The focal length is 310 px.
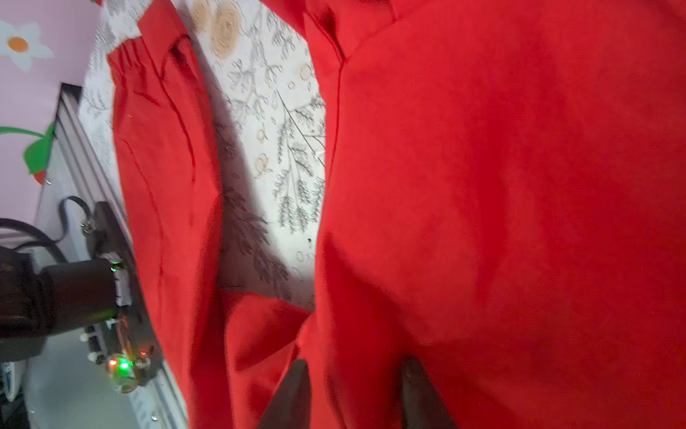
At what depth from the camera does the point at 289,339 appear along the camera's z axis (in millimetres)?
169

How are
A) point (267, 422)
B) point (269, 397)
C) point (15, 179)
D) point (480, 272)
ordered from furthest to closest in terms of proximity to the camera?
point (15, 179) > point (269, 397) > point (480, 272) > point (267, 422)

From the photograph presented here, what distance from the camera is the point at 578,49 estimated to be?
82 mm

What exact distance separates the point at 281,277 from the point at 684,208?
199mm

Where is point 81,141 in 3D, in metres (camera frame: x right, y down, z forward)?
(-0.371, -0.097, 0.457)

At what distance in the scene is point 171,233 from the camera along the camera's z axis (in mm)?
263

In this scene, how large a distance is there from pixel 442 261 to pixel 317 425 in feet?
0.20

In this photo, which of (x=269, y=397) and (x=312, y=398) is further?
(x=269, y=397)

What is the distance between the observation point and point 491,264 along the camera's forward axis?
0.315 feet

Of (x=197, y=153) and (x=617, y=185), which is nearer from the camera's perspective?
(x=617, y=185)

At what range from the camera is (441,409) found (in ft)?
0.24

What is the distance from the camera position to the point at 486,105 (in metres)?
0.09

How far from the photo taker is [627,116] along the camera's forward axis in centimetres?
7.6

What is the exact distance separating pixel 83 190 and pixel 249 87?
0.36 m

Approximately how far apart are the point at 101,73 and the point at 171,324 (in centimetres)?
34.3

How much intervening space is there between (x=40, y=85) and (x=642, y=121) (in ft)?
2.23

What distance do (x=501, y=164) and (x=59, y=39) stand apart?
616 millimetres

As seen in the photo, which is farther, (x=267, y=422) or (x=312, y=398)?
(x=312, y=398)

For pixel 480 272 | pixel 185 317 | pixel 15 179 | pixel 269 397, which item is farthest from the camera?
pixel 15 179

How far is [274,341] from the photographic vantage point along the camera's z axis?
168 millimetres

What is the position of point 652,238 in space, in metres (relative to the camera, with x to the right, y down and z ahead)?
(0.081, 0.006, 0.079)

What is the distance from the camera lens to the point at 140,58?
0.970 feet

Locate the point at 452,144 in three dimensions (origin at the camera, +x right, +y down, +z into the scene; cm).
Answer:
(3.3, -2.0, 9.3)
